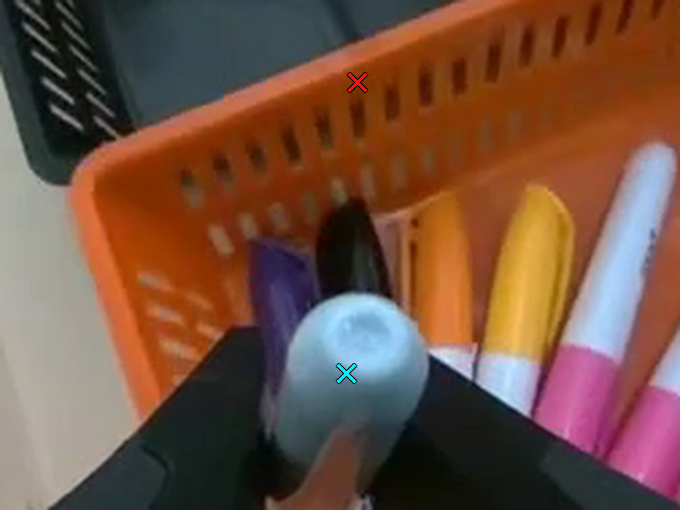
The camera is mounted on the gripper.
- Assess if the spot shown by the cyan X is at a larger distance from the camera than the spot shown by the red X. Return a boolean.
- false
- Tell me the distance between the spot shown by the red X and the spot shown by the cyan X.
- roughly 3.7 inches
